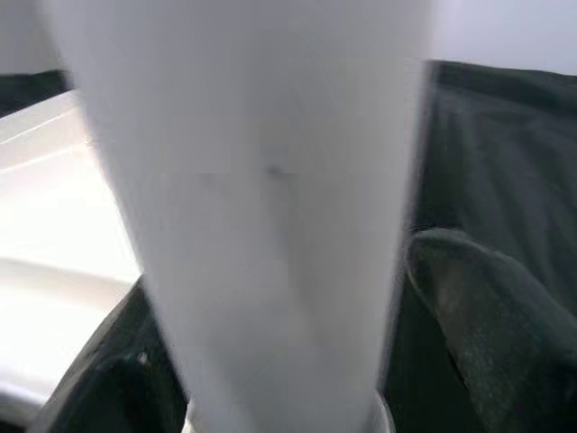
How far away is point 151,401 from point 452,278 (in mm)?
64

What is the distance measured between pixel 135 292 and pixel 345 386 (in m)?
0.044

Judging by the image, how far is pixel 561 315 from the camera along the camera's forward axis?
0.061 m

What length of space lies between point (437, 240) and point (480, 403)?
0.110ft

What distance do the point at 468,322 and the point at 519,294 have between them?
11 millimetres

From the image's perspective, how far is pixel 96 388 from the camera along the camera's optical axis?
0.185 feet

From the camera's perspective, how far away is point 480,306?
69 mm

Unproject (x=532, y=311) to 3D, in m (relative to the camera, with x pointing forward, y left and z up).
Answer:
(0.062, -0.042, -0.017)

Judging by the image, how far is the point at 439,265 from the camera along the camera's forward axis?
0.083 metres

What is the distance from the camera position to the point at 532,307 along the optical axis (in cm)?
6.3

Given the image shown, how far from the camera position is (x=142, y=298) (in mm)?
69

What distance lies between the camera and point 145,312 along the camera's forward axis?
67mm

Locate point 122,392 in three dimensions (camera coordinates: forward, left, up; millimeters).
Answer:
(60, 28, -30)

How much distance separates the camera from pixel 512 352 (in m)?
0.062

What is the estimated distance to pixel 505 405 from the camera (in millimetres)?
64

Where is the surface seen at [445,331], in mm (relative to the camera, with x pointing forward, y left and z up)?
(77, -34, -26)
